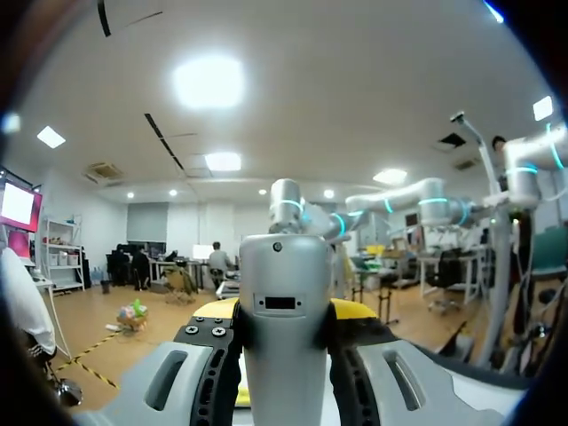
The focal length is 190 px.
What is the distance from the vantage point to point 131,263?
3414 mm

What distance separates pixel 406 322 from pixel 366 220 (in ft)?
6.598

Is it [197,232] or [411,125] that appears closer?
[411,125]

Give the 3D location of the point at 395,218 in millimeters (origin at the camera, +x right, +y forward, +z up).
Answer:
(2998, 4694, 27)

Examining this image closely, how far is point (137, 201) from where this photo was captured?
423.3 centimetres

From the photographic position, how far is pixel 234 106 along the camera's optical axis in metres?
1.815

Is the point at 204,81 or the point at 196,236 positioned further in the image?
the point at 196,236

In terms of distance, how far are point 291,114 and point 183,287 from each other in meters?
3.422

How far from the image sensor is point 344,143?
272.6 centimetres

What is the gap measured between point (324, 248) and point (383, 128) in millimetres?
2833

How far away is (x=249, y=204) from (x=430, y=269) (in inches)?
186.87

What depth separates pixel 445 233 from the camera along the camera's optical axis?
267.7 centimetres

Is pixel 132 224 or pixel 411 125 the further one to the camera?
pixel 132 224

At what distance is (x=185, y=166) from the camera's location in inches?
122.80

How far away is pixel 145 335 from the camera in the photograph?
4.769ft

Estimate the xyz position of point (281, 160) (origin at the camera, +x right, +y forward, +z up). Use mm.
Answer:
(-126, 3312, 1085)

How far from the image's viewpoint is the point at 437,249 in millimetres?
2597

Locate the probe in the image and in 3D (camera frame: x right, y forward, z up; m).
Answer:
[284,328], at (-0.002, 0.078, -0.052)
